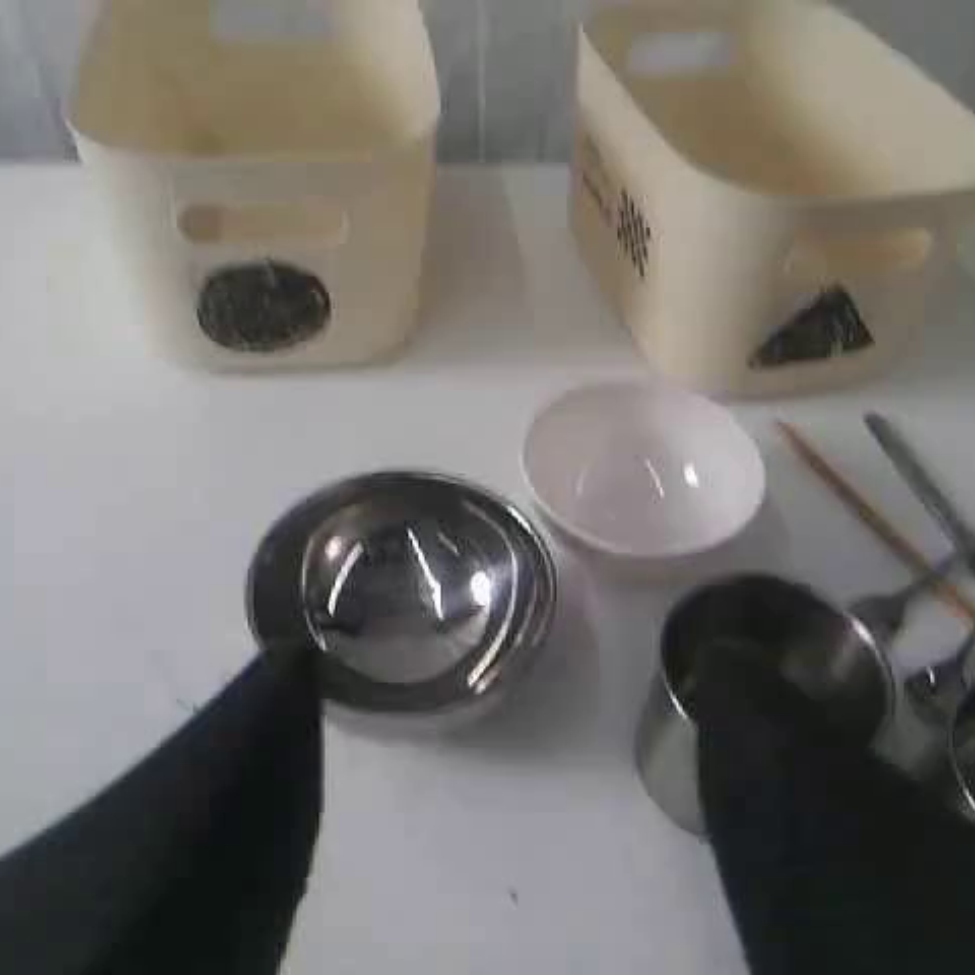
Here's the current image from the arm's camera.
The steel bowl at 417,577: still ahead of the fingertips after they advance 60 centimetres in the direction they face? No
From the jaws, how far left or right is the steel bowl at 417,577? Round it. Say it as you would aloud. Four centimetres left
